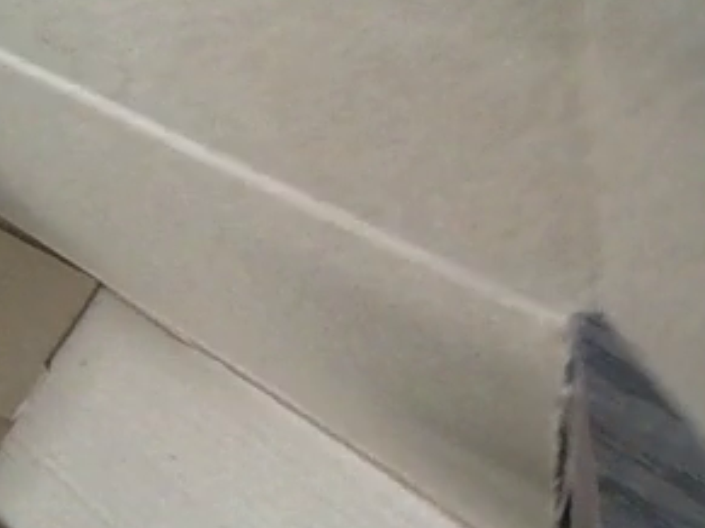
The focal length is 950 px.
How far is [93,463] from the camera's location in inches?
10.19

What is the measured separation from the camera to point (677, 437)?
19.8 centimetres

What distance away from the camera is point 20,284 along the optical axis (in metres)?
0.258

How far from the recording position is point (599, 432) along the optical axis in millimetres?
205

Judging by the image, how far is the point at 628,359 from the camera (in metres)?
0.207

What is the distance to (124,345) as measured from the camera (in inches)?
10.52

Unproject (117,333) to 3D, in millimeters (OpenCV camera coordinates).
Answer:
(-67, 20, 269)

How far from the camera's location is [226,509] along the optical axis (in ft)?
0.778

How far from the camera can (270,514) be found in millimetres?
232

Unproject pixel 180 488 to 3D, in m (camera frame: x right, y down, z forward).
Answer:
(-0.044, 0.058, 0.245)

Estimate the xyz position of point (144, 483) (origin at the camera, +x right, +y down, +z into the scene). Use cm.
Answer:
(-5.5, 5.8, 25.0)

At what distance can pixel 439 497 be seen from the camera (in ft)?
0.668
